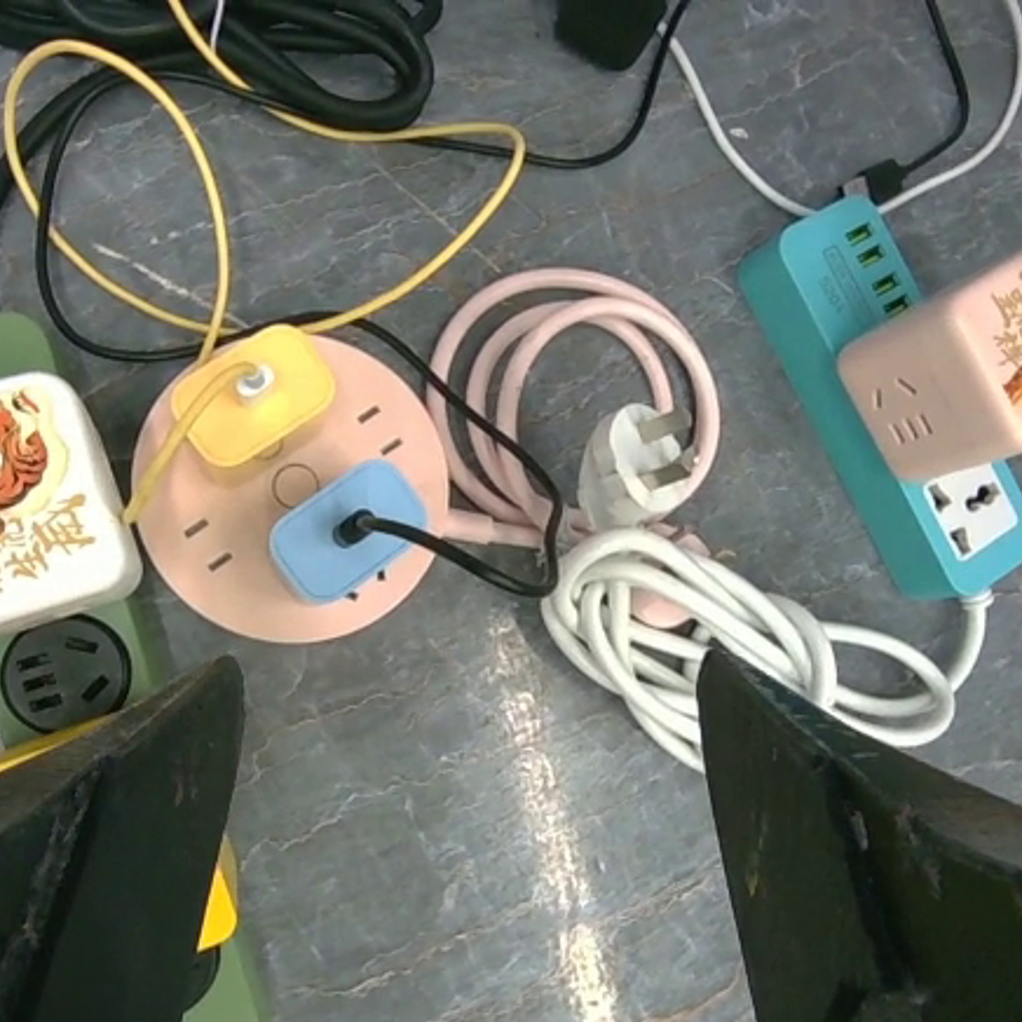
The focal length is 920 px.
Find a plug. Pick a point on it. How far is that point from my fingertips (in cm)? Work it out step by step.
Where the fingertips would meet: pixel (469, 680), depth ~ 14.9 cm
Plug: pixel (636, 462), depth ~ 27.9 cm
Ahead = object depth - fingertip depth = 27.9 - 14.9 = 13.0 cm
Right of the fingertips ~ 4.9 cm
Down from the fingertips ~ -5.0 cm
Total distance = sqrt(ahead**2 + right**2 + down**2) = sqrt(13.0**2 + 4.9**2 + (-5.0)**2) = 14.8 cm
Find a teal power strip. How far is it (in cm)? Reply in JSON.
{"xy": [828, 280], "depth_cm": 34.5}
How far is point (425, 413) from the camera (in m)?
0.307
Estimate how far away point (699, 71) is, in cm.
37.3
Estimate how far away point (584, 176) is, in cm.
35.8
